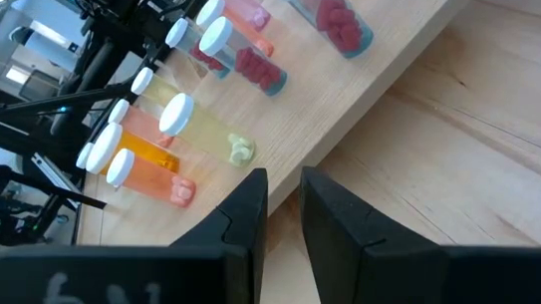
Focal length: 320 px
the small red-filled bottle at [135, 173] width (real) ... 1.0 inches
camera-to-pink medicine bottle at [214, 9] distance ... 9.1 inches
physical length of the small red-filled bottle at [135, 173] ... 2.7 inches
the small red-filled bottle at [135, 173] camera distance ... 9.2 inches
